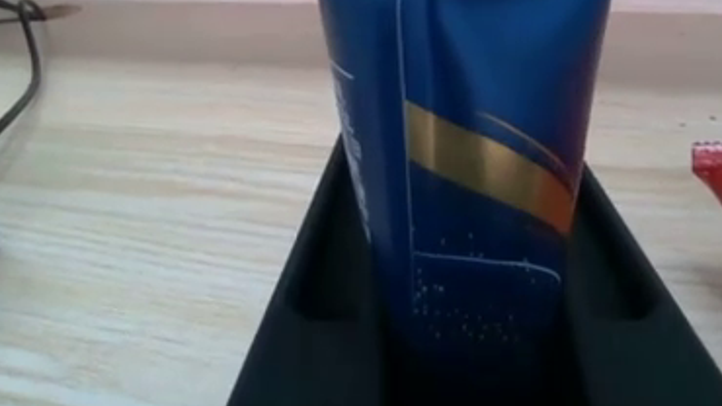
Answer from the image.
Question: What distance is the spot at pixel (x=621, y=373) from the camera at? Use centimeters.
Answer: 7.1 centimeters.

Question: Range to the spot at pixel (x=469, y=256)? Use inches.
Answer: 2.9 inches.

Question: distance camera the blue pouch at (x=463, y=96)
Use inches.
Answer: 2.5 inches.

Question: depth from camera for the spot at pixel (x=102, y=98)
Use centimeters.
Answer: 38.1 centimeters.

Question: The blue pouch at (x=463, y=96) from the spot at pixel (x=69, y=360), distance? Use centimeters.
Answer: 18.7 centimeters.

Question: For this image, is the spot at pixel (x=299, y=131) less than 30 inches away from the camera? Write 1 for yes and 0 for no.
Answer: 1

